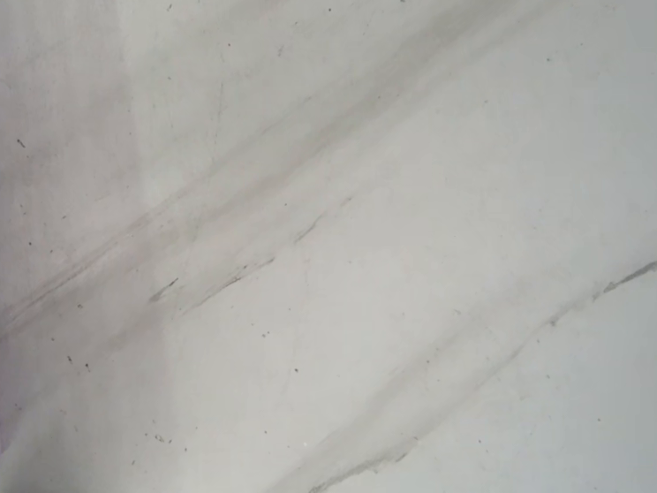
Prompt: Point x=126, y=477: more than 30 inches from the lens or not? (Y/N)
Response: N.

Prompt: I want to know how far point x=538, y=64 is from the camera. Measure in inches. Tell me briefly.
Response: Roughly 11.5 inches from the viewpoint.

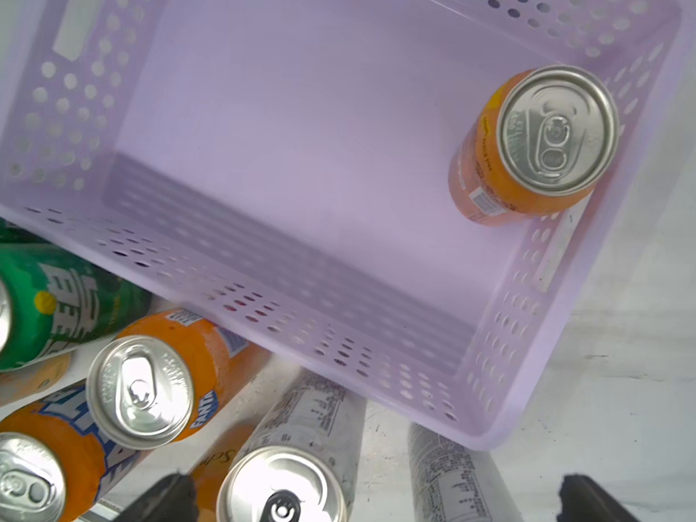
Prompt: Point x=129, y=128: more than 19 inches from the lens or not? (Y/N)
Response: N.

Prompt: I want to know how far point x=238, y=470 is from the camera. Measure in inches. Tell me briefly.
Response: Roughly 6.3 inches from the viewpoint.

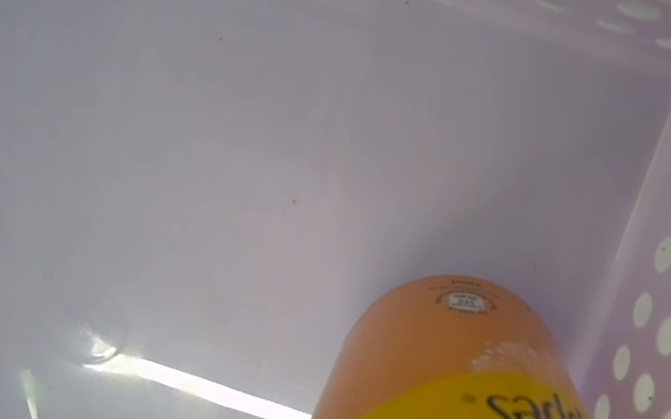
Prompt: Point x=126, y=406: more than 5 inches from the lens or not? (Y/N)
Response: Y.

Prompt: I want to know how far point x=158, y=417 is from the camera. Measure in inches. Tell me briefly.
Response: Roughly 7.2 inches from the viewpoint.

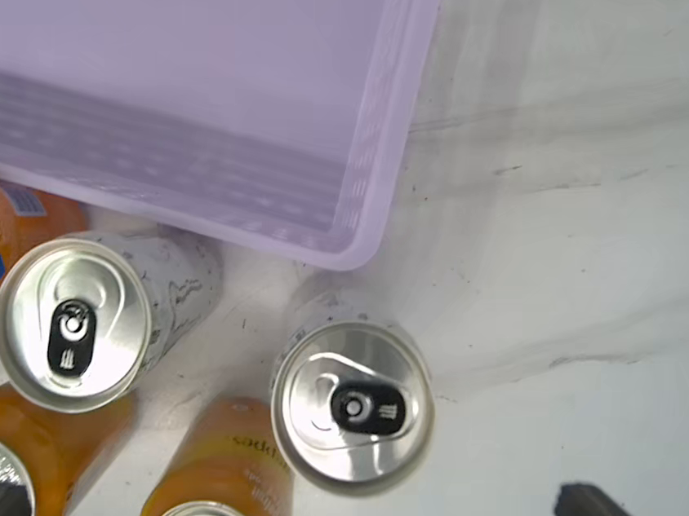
Prompt: Point x=342, y=195: more than 10 inches from the lens or not? (Y/N)
Response: Y.

Prompt: I want to know how far point x=597, y=477 is from the camera. Measure in inches. Tell me briefly.
Response: Roughly 13.6 inches from the viewpoint.

